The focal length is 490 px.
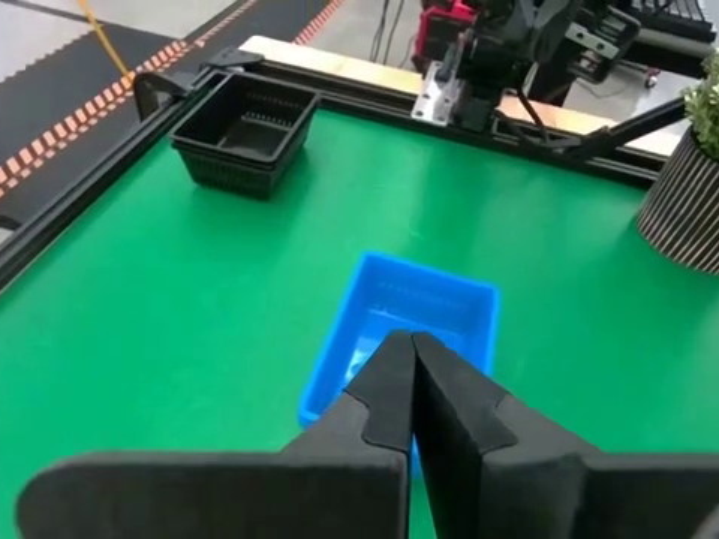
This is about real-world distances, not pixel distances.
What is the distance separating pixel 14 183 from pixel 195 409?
1.812 m

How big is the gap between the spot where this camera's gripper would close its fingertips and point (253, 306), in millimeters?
348

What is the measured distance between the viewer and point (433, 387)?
0.258 feet

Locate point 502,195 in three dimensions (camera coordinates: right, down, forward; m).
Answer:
(0.177, -0.091, 0.596)

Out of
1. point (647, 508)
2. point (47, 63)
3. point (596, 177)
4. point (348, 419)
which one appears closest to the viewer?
point (647, 508)

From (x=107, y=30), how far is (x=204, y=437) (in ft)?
9.722

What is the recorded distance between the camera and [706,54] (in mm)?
862

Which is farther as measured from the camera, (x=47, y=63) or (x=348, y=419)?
(x=47, y=63)

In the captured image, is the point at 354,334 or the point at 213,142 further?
the point at 213,142

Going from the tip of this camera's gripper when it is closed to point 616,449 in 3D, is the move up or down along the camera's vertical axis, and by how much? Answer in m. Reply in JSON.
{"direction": "down", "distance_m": 0.125}

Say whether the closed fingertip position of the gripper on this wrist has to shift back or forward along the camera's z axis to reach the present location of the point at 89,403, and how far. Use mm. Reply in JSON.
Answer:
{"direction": "forward", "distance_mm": 252}

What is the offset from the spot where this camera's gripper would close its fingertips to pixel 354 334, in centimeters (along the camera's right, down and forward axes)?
(-1.5, 3.1, 27.3)

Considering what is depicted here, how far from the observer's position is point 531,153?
0.653 m

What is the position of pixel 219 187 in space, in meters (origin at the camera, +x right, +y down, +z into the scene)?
(-0.154, -0.090, 0.538)

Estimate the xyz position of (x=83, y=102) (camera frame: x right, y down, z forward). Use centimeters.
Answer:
(-120.0, -72.6, 210.9)

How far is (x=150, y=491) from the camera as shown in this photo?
35 mm

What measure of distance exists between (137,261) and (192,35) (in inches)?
105.46

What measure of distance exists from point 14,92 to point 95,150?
59.3 centimetres

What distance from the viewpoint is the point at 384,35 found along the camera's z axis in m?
2.942

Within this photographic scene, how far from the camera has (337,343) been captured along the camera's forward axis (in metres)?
0.337

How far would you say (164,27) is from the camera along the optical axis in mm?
2713

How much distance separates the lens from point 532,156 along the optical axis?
2.145ft

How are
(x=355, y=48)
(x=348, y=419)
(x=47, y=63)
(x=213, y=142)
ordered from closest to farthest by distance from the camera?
(x=348, y=419)
(x=213, y=142)
(x=47, y=63)
(x=355, y=48)

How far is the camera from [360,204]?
1.815 feet

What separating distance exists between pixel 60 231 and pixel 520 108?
0.630 m

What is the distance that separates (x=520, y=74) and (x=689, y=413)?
429mm

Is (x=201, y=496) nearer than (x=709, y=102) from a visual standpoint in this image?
Yes
